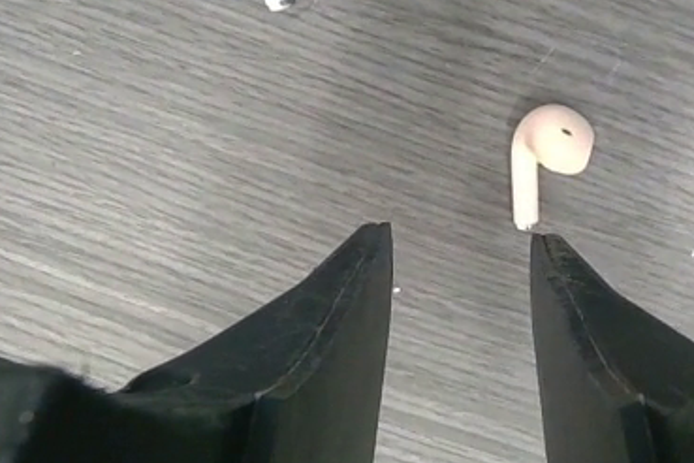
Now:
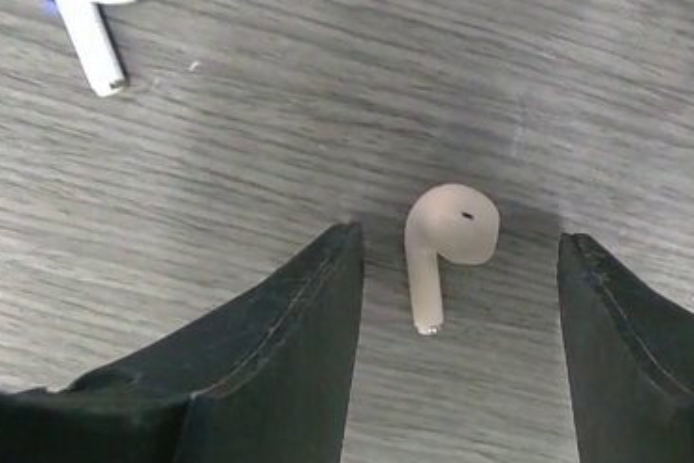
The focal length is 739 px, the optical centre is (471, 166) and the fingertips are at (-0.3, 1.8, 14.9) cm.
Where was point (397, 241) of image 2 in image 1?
[506, 150]
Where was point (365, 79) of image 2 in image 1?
[488, 9]
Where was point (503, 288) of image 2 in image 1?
[591, 198]
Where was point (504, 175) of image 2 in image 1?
[602, 101]
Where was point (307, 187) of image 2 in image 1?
[433, 98]
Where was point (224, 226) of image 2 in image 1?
[362, 126]
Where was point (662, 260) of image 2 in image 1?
out of view
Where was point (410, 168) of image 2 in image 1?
[521, 88]
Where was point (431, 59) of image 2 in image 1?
out of view
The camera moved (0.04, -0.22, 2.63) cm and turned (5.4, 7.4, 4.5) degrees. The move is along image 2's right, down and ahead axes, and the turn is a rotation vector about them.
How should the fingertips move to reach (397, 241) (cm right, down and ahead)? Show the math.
In image 1: (506, 150)
Lens distortion: small
With the camera's turn undone = (506, 150) rotated by (-5.4, -7.4, -4.5) degrees = (412, 221)
Parallax in y = 221 - 241 = -20 px
Pixels from centre = 221 - 166 = 55 px
Depth = (focal length * move down - pixels from centre * move ahead) / parallax = (739 * (-0.22) - 55 * 2.63) / (-20) = (-162.58 - 144.65) / (-20) = -307.23 / (-20) = 15.4 cm
Right of the camera = (x - centre x) * depth / focal length = (397 - 471) * 15.4 / 739 = -1.5 cm
Down from the camera = (y - centre y) * depth / focal length = (241 - 166) * 15.4 / 739 = 1.6 cm
From the fingertips = (right, down, depth) - fingertips = (-1.5, 1.6, 15.4) - (-0.3, 1.8, 14.9) = (-1.2, -0.2, 0.5) cm
Would the fingertips close on that exact spot? yes
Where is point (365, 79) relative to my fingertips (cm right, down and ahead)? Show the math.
In image 1: (488, 9)
Lens distortion: small
With the camera's turn undone = (488, 9) rotated by (-5.4, -7.4, -4.5) degrees = (383, 83)
Parallax in x = 383 - 365 = 18 px
Pixels from centre = 383 - 471 = -88 px
Depth = (focal length * move right - pixels from centre * move ahead) / parallax = (739 * 0.04 - (-88) * 2.63) / 18 = (29.56 - (-231.44)) / 18 = 261 / 18 = 14.5 cm
Right of the camera = (x - centre x) * depth / focal length = (365 - 471) * 14.5 / 739 = -2.1 cm
Down from the camera = (y - centre y) * depth / focal length = (79 - 166) * 14.5 / 739 = -1.7 cm
From the fingertips = (right, down, depth) - fingertips = (-2.1, -1.7, 14.5) - (-0.3, 1.8, 14.9) = (-1.8, -3.5, -0.4) cm
Would the fingertips close on that exact spot? no
